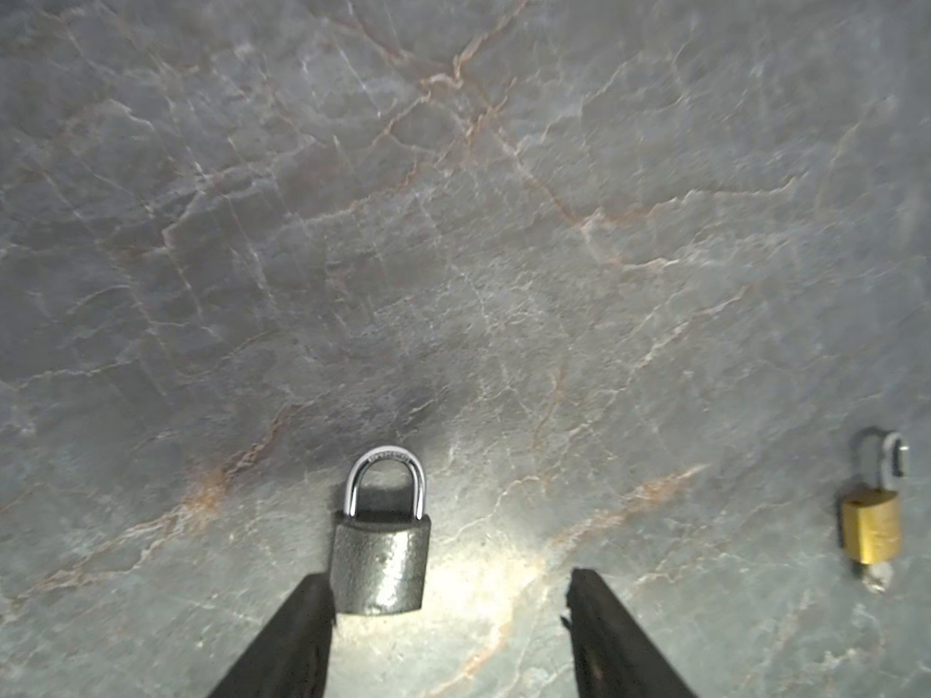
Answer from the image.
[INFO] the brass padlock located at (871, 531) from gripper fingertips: 202 mm
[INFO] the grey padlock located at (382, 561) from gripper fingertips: 44 mm
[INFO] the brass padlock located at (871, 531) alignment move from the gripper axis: right 184 mm; down 52 mm
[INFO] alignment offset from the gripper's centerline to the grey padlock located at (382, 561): left 19 mm; down 25 mm
